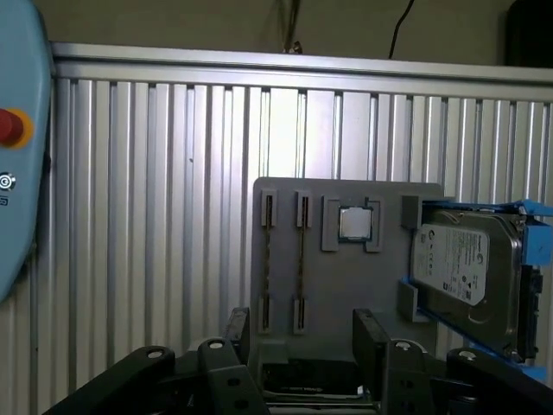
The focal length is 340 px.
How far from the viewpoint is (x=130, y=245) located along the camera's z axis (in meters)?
0.361

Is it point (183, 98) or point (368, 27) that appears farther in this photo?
point (368, 27)

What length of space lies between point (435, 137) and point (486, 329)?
0.687 feet

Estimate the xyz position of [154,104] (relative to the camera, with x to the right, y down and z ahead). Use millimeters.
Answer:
(-129, -112, 358)

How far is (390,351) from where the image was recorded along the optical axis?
0.101 m

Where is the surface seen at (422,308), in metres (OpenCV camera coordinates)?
(0.144, 0.096, 0.337)

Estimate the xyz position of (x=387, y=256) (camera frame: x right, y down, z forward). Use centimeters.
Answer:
(11.9, 4.9, 36.8)

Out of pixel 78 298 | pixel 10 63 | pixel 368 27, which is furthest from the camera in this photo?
pixel 368 27

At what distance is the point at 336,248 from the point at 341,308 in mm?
67

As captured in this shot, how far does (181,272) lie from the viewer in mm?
363

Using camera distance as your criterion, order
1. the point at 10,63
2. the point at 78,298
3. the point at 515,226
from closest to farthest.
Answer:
1. the point at 515,226
2. the point at 10,63
3. the point at 78,298

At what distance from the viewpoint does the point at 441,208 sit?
314 millimetres

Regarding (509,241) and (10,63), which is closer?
(509,241)

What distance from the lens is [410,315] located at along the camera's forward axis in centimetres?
34.1

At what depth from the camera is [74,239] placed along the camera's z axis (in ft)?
1.179

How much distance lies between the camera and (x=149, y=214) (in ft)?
1.181

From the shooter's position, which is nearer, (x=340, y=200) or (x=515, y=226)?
(x=515, y=226)

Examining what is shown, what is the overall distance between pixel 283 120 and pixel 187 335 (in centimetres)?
25.2

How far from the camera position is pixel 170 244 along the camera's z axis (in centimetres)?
36.2

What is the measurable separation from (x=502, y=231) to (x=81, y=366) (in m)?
0.415

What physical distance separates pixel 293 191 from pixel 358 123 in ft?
0.336

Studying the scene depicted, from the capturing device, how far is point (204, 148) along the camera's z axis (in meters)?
0.360

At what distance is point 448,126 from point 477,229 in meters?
0.158
